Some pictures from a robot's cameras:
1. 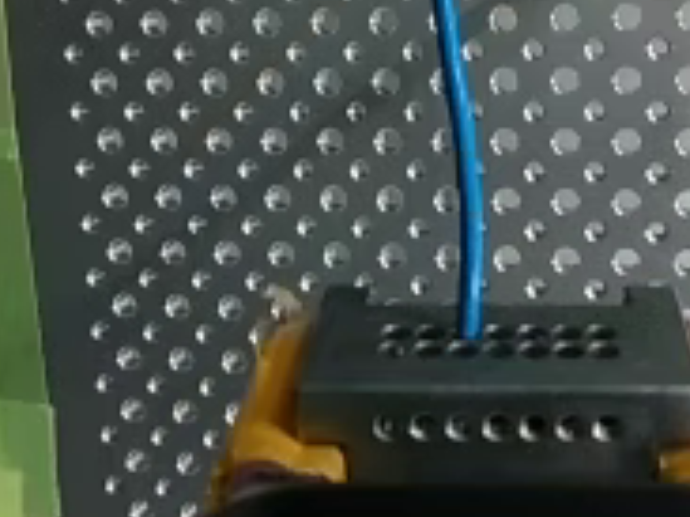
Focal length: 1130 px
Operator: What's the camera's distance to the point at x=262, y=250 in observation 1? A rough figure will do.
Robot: ~16 inches
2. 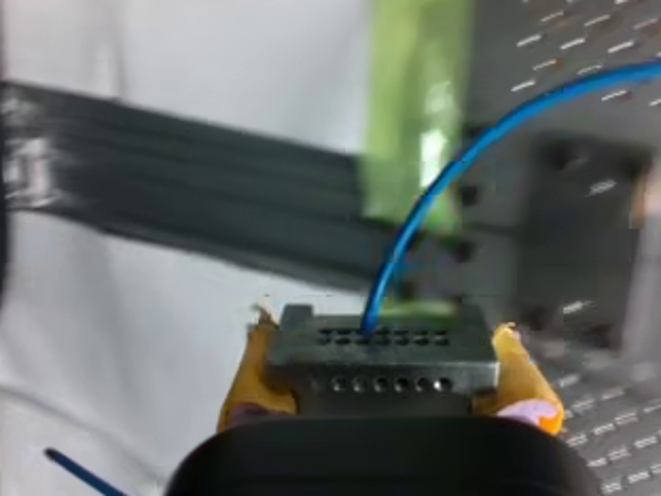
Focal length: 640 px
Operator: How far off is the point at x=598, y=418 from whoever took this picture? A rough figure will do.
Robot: ~12 inches
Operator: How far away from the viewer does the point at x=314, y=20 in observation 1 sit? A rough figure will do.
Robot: ~15 inches
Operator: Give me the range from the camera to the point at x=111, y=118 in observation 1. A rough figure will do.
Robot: ~16 inches
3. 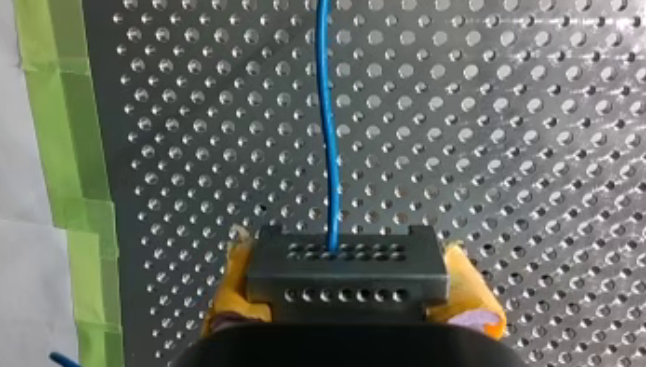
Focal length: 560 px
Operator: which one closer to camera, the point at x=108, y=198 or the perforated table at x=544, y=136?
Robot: The perforated table at x=544, y=136
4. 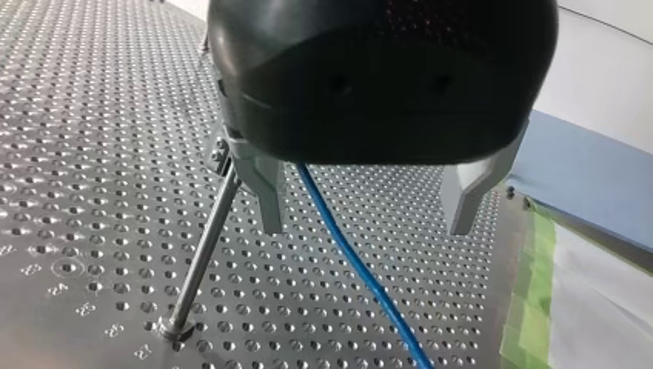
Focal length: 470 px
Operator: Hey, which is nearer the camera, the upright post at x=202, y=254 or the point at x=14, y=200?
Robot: The upright post at x=202, y=254
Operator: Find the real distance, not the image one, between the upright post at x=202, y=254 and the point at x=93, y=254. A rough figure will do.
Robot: ~4 inches
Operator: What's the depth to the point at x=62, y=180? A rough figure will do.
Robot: ~13 inches
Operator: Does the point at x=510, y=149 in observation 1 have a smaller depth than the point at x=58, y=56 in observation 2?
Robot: Yep
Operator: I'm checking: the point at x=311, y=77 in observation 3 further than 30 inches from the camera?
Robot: Nope
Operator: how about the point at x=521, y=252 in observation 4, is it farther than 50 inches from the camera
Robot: Nope
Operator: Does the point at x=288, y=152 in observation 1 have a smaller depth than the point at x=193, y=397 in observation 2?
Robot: Yep
